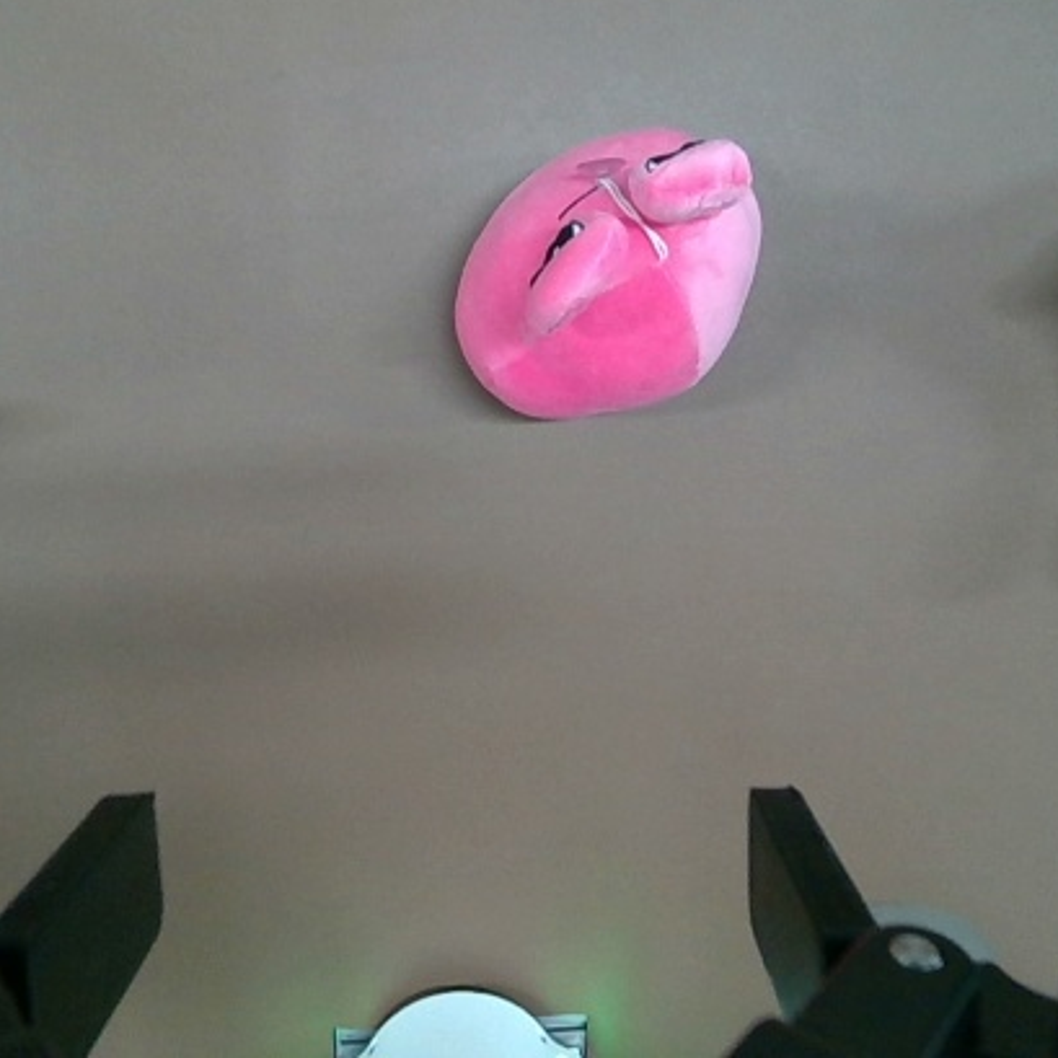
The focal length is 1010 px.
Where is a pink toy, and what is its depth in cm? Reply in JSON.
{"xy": [604, 288], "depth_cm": 50.7}
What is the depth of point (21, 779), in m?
0.679
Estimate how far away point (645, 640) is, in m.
0.692
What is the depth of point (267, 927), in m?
0.708
